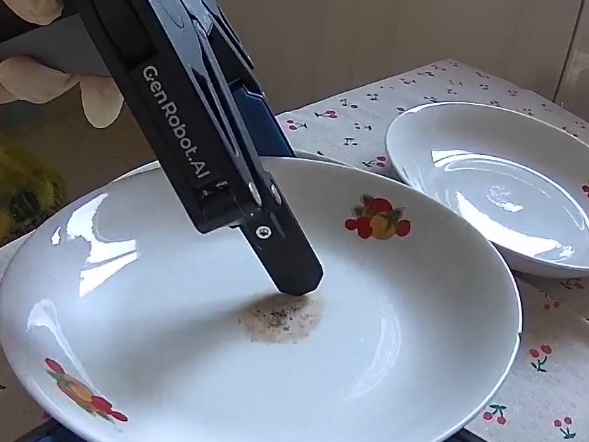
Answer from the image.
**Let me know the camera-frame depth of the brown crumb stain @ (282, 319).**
roughly 17.5 cm

